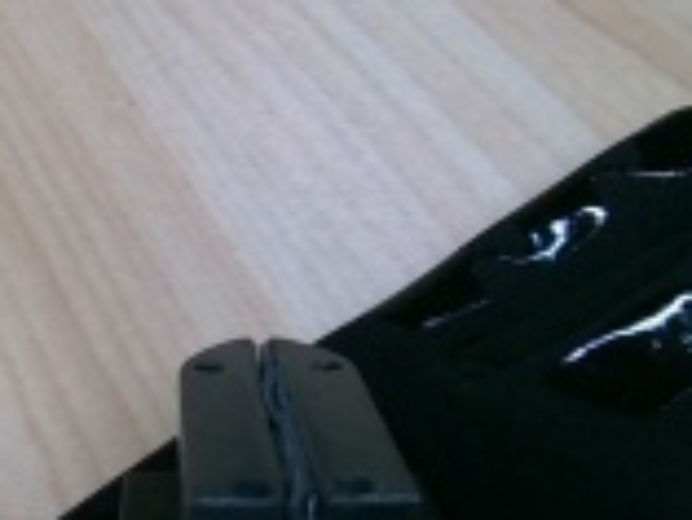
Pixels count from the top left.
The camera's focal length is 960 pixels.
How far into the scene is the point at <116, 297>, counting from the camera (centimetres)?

12.2 centimetres

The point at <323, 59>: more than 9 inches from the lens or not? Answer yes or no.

no

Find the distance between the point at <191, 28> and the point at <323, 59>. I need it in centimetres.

2.0 centimetres

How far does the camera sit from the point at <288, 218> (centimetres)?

13.1 centimetres

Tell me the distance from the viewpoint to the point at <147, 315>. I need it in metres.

0.121 metres

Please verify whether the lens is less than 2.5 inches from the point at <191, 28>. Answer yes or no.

no

